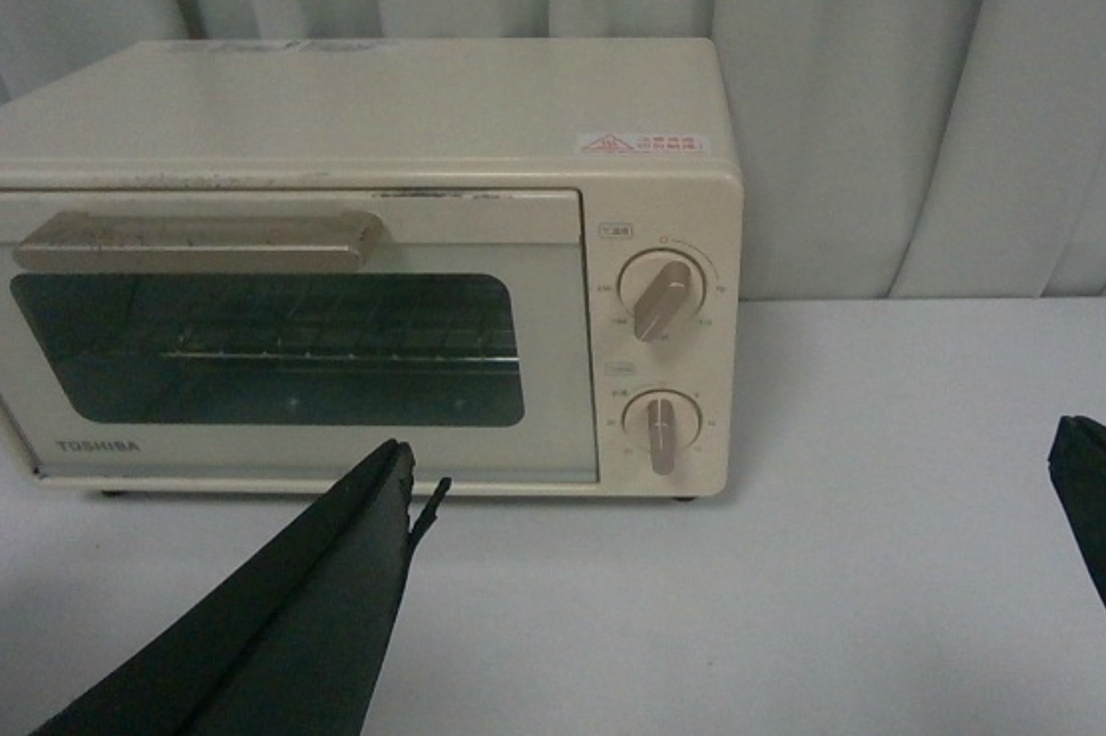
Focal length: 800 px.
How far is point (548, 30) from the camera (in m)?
0.48
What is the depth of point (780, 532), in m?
0.41
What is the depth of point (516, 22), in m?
0.47
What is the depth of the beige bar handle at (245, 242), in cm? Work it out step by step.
Physical span ≈ 13.3 cm
Opposite edges: (22, 242), (374, 242)
Span in the image = 374 − 22 = 352 px
Depth = focal length × physical span / span in the image = 800 × 13.3 / 352 = 30.2 cm
